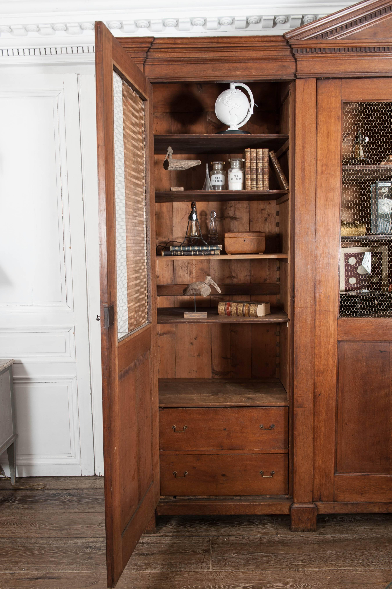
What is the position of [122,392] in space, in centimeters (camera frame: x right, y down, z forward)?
(-30, 40, 170)

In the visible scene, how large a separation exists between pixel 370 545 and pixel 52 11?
3.35 metres

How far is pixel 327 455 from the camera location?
2199 millimetres

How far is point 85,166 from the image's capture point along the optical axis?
8.62ft

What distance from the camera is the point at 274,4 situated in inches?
91.4

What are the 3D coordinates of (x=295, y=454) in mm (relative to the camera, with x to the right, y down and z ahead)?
(525, 843, 2189)

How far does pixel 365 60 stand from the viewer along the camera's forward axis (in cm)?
203

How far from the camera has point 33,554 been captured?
205 centimetres

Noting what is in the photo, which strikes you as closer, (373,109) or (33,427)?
(373,109)

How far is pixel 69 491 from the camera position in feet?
8.58

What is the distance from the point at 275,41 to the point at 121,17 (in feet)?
3.12

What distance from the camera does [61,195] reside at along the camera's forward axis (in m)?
2.65

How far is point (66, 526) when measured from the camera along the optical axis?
227 centimetres

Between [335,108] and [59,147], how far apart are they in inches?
64.9

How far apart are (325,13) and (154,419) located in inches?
95.9

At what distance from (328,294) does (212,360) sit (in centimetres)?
87

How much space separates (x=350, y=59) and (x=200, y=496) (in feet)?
7.79

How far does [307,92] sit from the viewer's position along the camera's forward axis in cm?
205

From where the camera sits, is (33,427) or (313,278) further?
(33,427)

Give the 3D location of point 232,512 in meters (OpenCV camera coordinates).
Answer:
(0.20, 1.17, 2.23)

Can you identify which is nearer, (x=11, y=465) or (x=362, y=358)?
(x=362, y=358)
